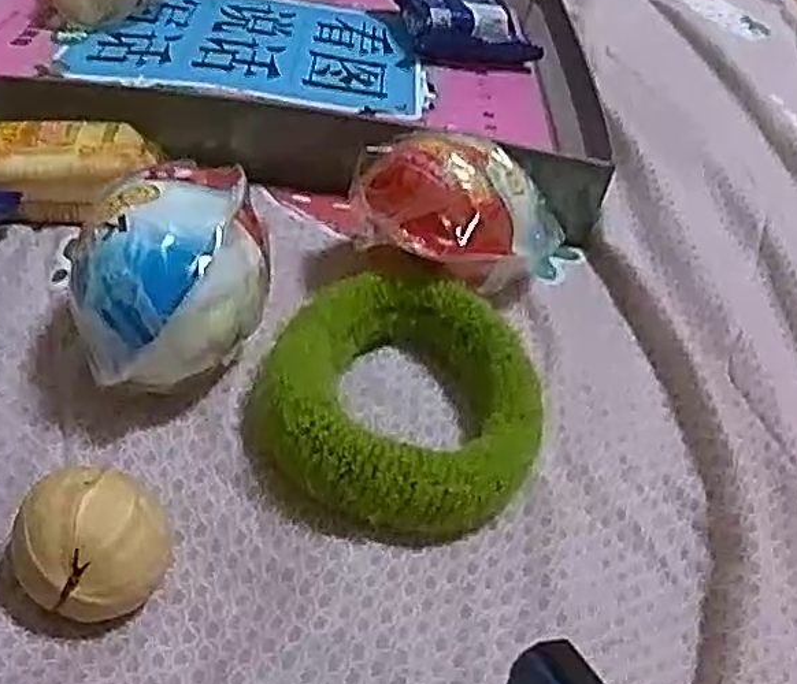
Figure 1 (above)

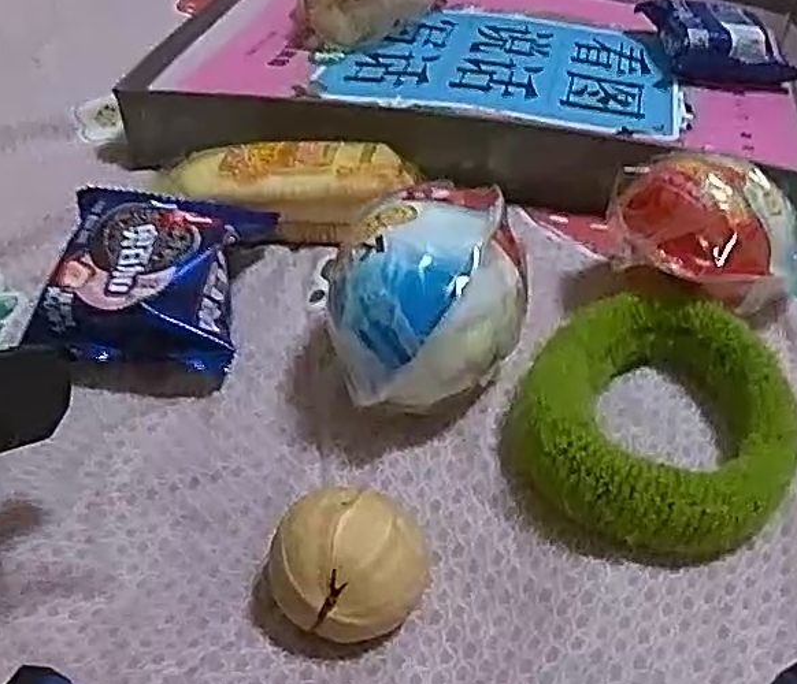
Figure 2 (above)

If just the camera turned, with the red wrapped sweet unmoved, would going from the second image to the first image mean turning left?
No.
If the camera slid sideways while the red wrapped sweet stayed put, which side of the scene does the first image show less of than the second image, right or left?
Left.
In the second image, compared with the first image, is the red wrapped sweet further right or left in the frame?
Right.
